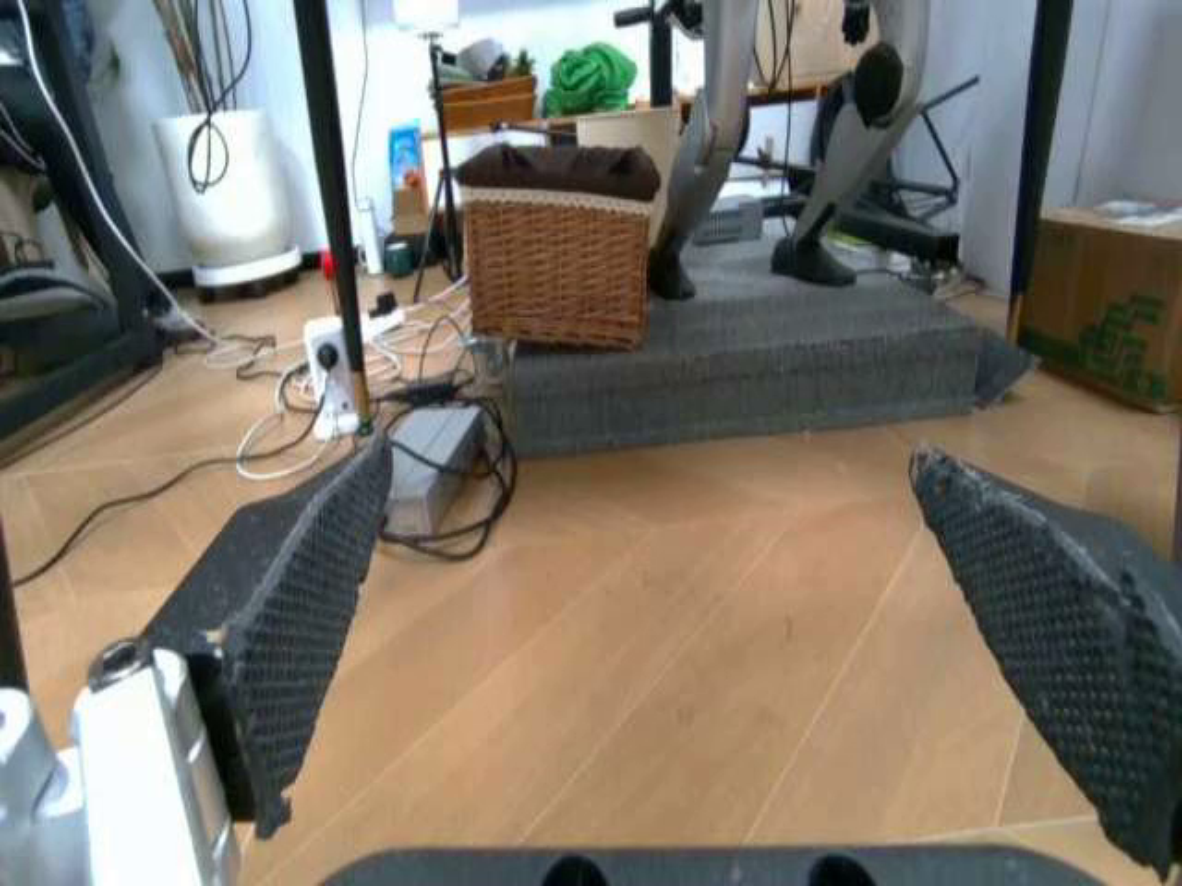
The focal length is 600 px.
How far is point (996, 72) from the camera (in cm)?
151.8
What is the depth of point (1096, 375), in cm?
99.6
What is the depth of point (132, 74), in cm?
242.0
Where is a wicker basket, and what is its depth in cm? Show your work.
Pixel: (556, 259)
Edge pixels: (468, 264), (645, 272)
Span in pixels = √((645 − 468)² + (272 − 264)²) = 177 px
Real span ≈ 28.9 cm
Depth = focal length × real span ÷ span in pixels = 600 × 28.9 ÷ 177 = 98.0 cm
